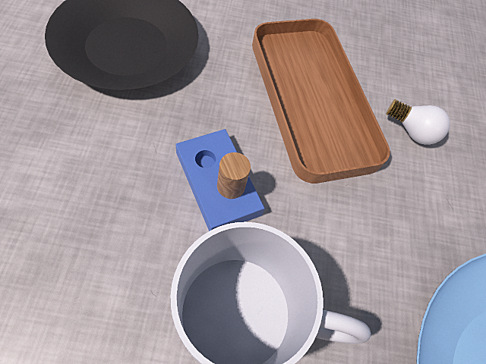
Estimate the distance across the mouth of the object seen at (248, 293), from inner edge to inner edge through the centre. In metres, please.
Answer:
0.08 meters
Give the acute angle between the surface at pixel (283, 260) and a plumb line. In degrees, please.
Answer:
1 degree
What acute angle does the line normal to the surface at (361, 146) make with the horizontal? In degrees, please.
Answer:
90 degrees
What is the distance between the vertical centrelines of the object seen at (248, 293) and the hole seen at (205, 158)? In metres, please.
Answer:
0.12 meters
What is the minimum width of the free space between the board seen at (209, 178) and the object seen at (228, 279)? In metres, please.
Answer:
0.02 meters
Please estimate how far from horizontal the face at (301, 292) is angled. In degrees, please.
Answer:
89 degrees
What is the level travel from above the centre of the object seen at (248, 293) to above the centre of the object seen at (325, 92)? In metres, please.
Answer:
0.22 meters
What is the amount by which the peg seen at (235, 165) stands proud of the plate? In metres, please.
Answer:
0.03 meters
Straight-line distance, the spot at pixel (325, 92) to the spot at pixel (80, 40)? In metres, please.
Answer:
0.24 meters
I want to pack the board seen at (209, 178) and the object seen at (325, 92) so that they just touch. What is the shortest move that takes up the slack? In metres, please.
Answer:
0.04 meters
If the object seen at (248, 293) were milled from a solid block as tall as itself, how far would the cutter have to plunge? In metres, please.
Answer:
0.07 meters
